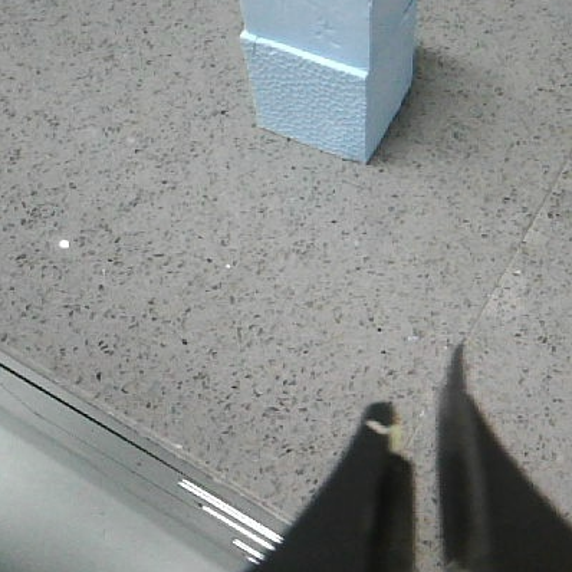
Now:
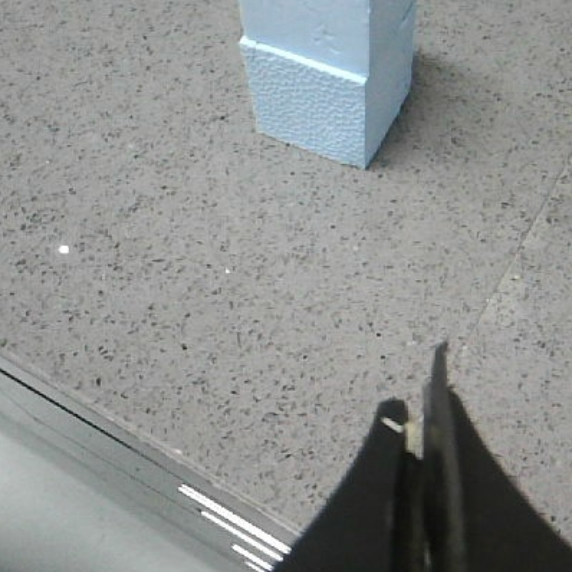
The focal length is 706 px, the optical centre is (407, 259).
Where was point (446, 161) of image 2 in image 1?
[447, 156]
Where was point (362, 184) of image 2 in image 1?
[363, 179]
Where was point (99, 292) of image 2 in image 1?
[100, 286]
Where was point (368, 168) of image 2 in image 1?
[369, 163]
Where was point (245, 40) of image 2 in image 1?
[245, 35]
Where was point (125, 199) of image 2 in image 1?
[126, 193]
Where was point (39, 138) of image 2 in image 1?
[39, 132]
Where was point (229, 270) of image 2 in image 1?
[229, 265]
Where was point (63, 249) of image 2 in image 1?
[64, 243]
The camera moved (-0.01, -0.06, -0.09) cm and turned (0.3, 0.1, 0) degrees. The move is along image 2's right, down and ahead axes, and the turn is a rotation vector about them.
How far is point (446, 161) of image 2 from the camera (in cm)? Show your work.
Same point in image 1: (447, 156)
Lens distortion: small
Without the rotation = (447, 156) rotated by (-0.3, -0.1, 0) degrees = (446, 160)
Parallax in y = 160 − 161 = -1 px, too small to triangulate
Depth by eye ≈ 35.8 cm
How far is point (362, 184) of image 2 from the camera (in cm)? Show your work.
Same point in image 1: (363, 179)
Lens distortion: small
Without the rotation = (363, 179) rotated by (-0.3, -0.1, 0) degrees = (362, 183)
Parallax in y = 183 − 184 = -1 px, too small to triangulate
Depth by eye ≈ 34.7 cm
